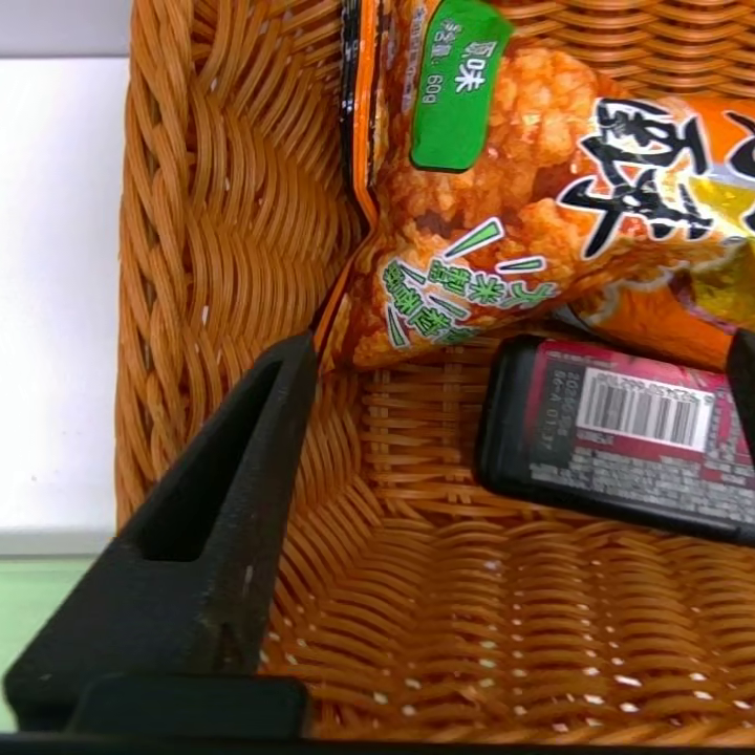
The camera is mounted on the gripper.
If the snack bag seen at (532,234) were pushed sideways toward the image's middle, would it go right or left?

left

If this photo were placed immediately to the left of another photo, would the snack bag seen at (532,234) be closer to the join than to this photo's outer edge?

yes

